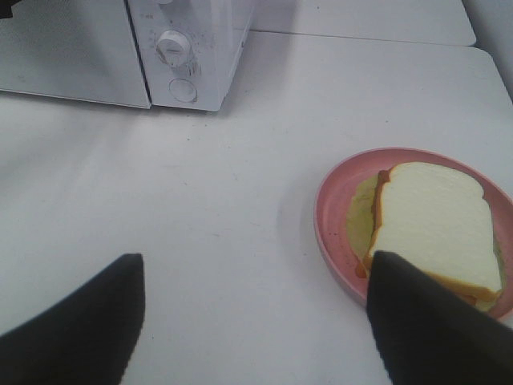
Swinging the camera to the left, is the round white knob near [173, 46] lost from view earlier or later than the middle of the current shot?
later
Should the operator aim the camera further right or left to push the round pink plate near [337, 188] out of the frame sooner?
left
With the gripper at the image centre, which of its sides is more likely to bump the microwave near [141, 54], left or right?
left
Which half of the picture would contain the round white knob, left or right, after a flip that keeps the top and bottom edges where they are?
right
